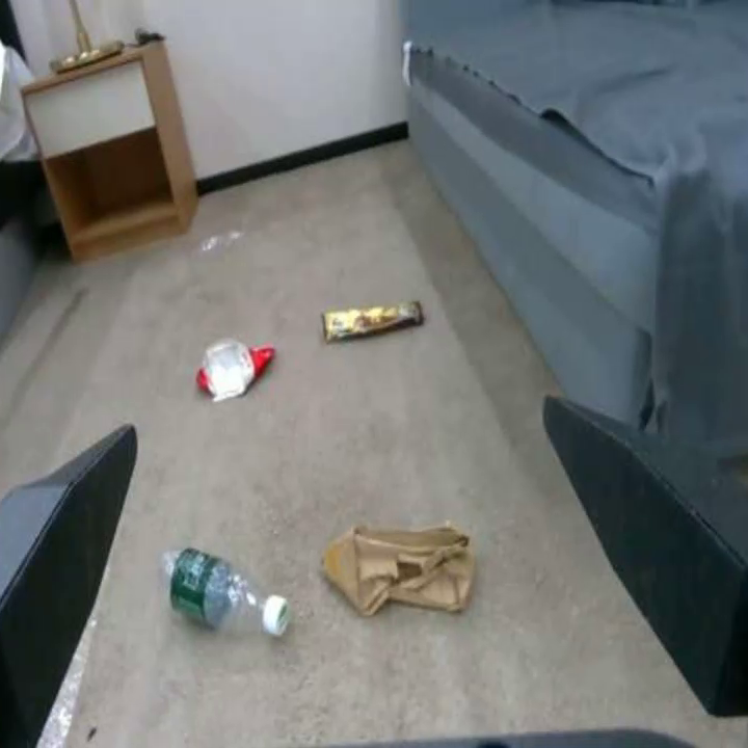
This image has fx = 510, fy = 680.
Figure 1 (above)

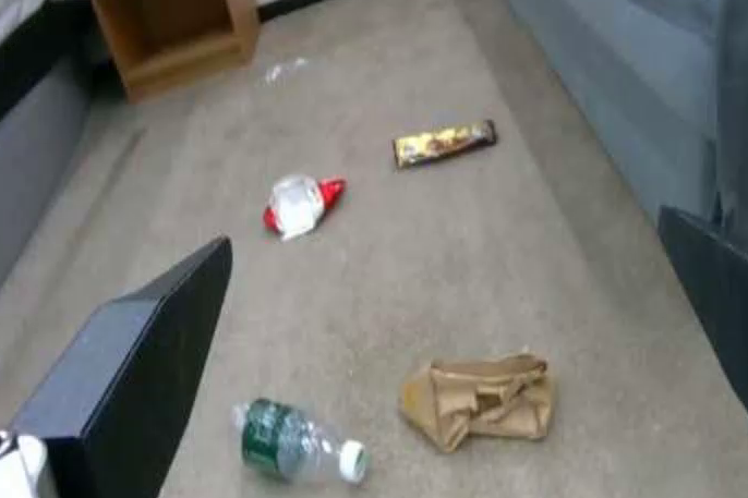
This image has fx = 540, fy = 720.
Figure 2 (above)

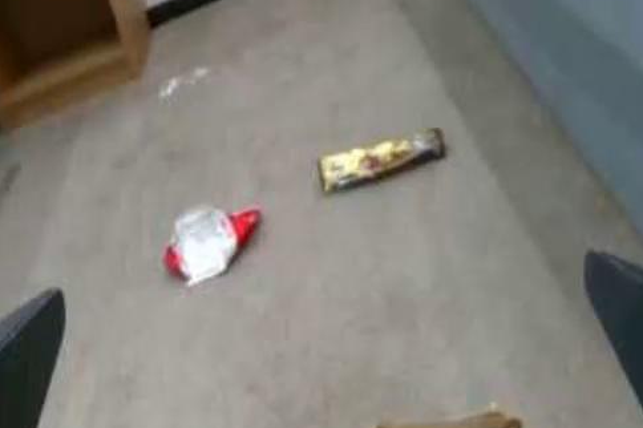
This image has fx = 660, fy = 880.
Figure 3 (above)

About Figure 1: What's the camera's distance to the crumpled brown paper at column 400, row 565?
23.6 in

